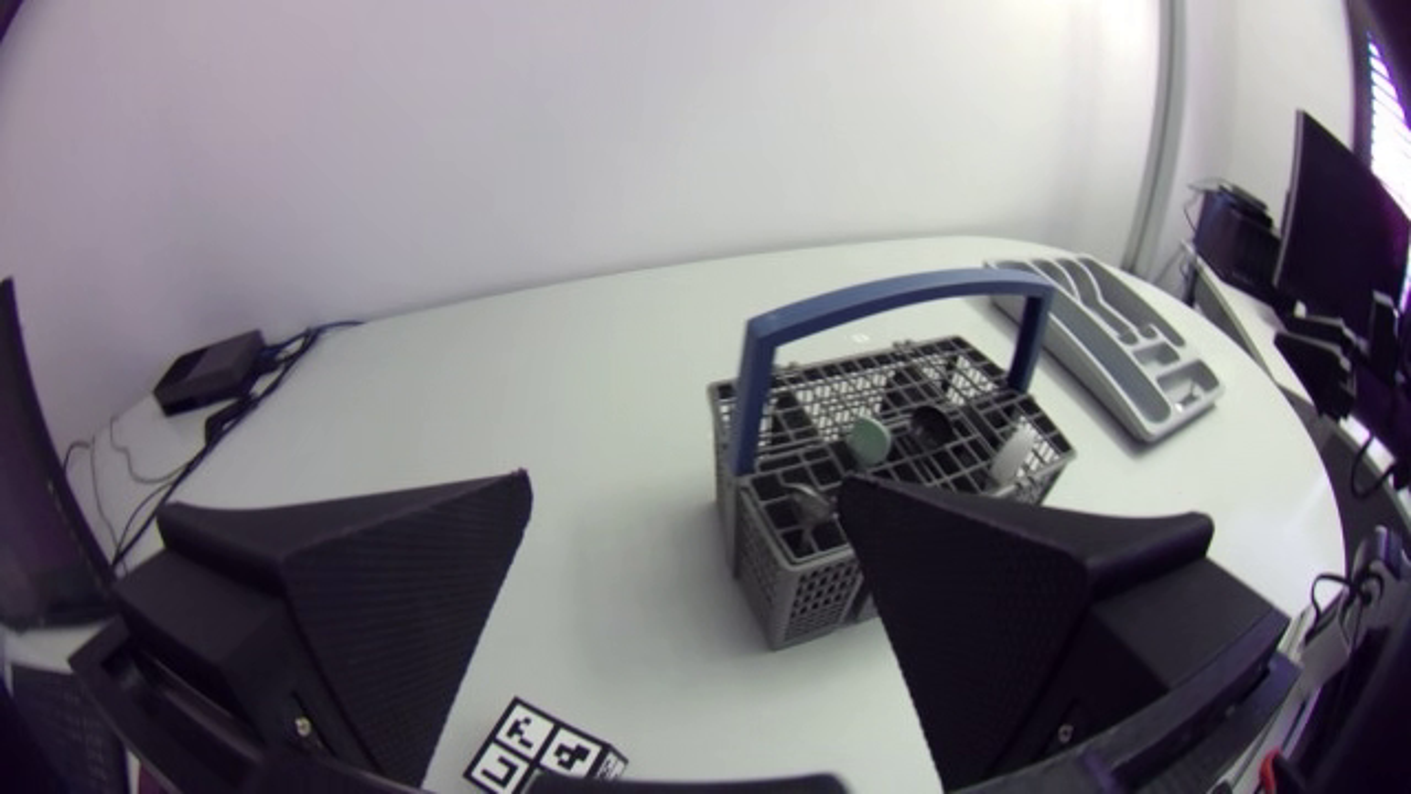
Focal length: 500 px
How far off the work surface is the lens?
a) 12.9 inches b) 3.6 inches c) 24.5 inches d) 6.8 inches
a)
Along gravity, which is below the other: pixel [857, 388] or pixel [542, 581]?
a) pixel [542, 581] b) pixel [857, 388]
a)
